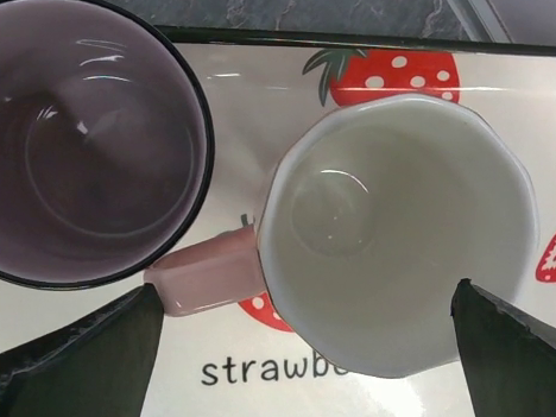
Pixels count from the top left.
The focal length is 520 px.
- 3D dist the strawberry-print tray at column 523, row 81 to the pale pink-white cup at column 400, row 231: 121mm
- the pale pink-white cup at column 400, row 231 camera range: 202mm
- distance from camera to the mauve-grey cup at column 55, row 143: 235mm
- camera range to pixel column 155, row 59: 168mm
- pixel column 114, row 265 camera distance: 167mm
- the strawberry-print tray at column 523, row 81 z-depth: 259mm
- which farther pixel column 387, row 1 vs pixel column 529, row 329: Pixel column 387, row 1
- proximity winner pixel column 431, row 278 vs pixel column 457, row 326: Pixel column 457, row 326
